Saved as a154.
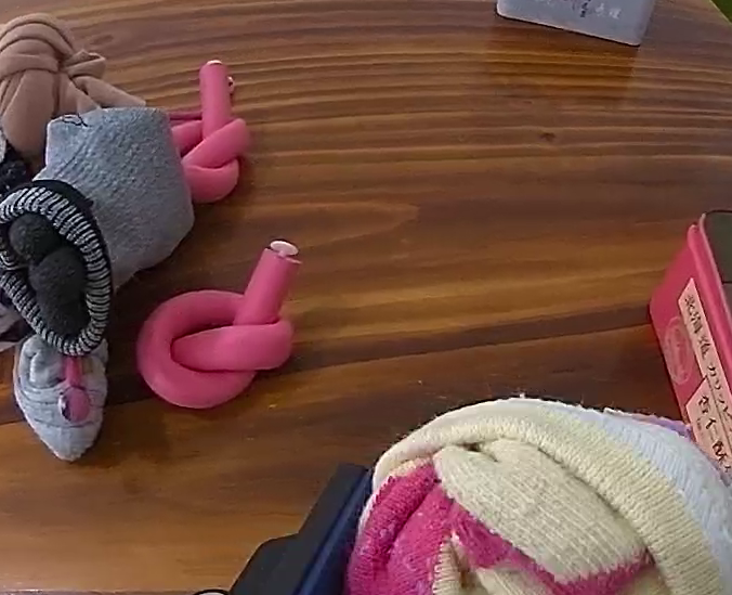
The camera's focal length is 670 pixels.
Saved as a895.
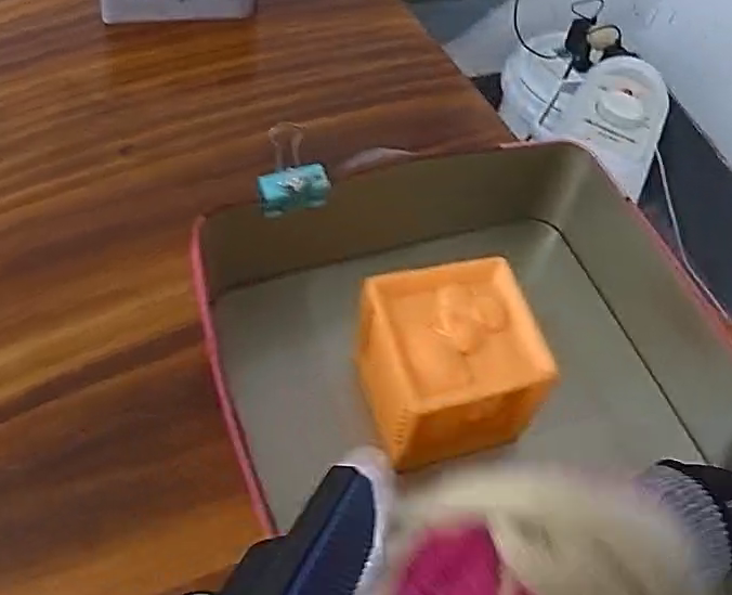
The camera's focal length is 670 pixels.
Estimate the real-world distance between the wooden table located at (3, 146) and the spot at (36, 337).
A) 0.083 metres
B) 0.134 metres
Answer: B
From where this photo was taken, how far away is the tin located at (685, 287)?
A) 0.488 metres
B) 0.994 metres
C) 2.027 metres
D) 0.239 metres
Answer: D
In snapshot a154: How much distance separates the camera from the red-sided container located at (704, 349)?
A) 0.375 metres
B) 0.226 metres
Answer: B
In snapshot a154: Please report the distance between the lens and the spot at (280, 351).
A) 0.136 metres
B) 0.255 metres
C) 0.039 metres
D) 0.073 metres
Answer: B
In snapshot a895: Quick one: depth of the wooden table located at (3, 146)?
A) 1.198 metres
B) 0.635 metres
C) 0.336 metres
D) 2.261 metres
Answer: C
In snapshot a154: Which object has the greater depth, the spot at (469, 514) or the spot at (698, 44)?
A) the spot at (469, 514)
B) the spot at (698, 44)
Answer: B
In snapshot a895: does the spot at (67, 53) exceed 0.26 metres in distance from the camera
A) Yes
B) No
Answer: A
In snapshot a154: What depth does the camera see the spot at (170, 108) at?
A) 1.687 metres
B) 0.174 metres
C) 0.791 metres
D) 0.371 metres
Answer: D
